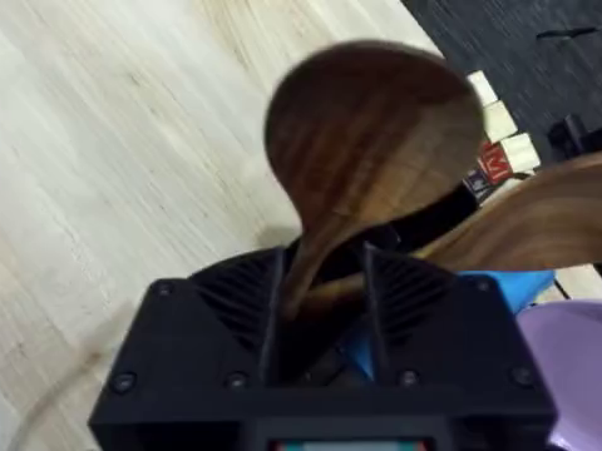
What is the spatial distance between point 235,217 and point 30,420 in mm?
189

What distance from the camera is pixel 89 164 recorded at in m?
0.344

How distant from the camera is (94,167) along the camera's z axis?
0.344 meters

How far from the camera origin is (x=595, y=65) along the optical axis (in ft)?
5.657

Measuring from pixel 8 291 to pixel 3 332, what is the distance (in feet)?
0.088

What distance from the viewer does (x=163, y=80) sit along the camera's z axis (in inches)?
14.65

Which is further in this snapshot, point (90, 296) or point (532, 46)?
point (532, 46)

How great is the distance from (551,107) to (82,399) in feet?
5.771

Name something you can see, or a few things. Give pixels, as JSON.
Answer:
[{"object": "brown wooden spoon", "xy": [369, 139]}]

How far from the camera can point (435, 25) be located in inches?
60.98

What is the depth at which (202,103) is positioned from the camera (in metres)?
0.376

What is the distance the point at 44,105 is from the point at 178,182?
11.1 centimetres

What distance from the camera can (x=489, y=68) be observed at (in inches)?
62.17

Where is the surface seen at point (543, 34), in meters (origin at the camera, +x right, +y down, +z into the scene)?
(0.897, -0.709, 1.653)

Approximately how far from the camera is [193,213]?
0.356 meters

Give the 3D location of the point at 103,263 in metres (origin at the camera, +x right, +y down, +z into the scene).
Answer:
(-0.140, 0.027, 0.332)

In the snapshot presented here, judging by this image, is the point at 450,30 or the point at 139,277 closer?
the point at 139,277

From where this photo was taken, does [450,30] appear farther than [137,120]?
Yes
